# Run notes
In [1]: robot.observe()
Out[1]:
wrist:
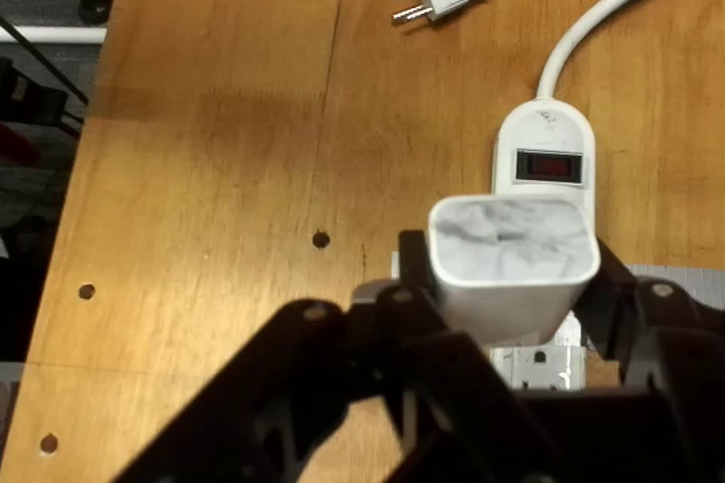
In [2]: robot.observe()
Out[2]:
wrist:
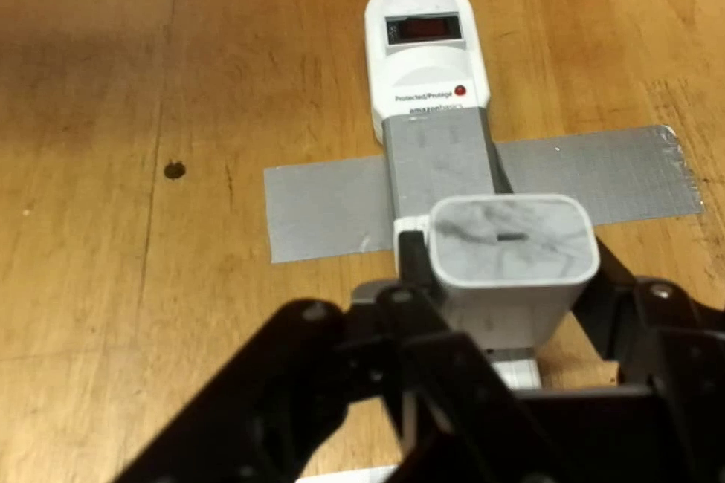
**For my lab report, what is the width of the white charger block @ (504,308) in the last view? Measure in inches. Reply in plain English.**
The estimated width of the white charger block @ (504,308) in the last view is 1.6 inches.

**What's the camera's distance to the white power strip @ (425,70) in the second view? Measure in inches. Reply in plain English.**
The white power strip @ (425,70) in the second view appears at a camera distance of 9.1 inches.

